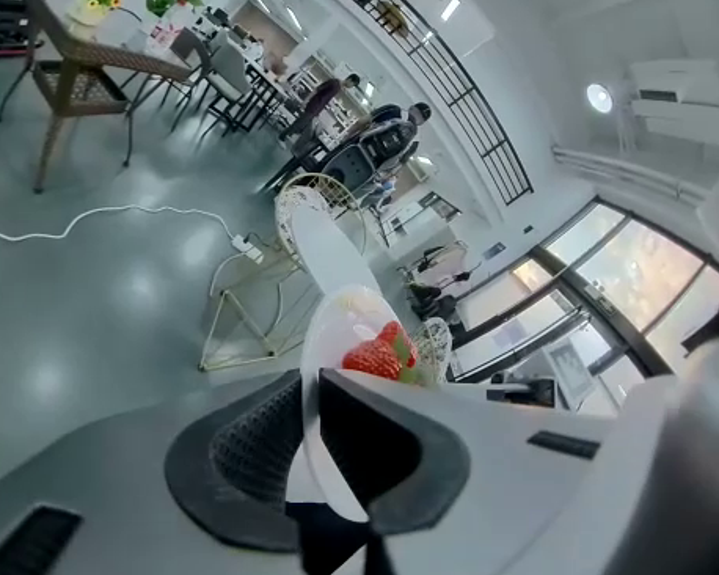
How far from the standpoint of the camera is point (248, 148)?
7.296 feet

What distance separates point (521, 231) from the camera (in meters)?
4.61

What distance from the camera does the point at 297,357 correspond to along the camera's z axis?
1.33 m

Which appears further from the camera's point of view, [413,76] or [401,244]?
[401,244]

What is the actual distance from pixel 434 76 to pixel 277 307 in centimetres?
517.1

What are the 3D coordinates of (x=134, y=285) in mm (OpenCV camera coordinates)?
(-860, 18, 669)

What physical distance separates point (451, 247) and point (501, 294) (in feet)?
4.51

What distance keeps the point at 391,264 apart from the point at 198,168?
14.636 feet

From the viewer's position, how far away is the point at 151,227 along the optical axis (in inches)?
32.63

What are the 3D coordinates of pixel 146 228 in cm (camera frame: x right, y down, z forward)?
(-97.6, -25.5, 80.2)

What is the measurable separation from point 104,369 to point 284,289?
1150 millimetres

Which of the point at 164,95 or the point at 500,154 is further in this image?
the point at 500,154

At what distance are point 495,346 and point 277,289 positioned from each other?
3.87 metres

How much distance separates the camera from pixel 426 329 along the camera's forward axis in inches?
42.16

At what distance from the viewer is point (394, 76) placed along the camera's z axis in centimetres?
362.0

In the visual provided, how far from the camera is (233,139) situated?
202.9cm

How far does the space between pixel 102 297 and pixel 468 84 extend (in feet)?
19.76

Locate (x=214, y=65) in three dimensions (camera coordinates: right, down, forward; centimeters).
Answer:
(-111.1, -184.0, 120.9)

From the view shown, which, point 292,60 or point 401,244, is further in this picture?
point 401,244

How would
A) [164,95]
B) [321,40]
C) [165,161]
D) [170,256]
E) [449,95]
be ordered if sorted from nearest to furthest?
[170,256], [165,161], [164,95], [321,40], [449,95]

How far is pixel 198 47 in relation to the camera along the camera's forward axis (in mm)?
992

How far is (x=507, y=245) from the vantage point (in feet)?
15.26

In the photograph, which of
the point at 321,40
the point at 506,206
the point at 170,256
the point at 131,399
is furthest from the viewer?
the point at 506,206
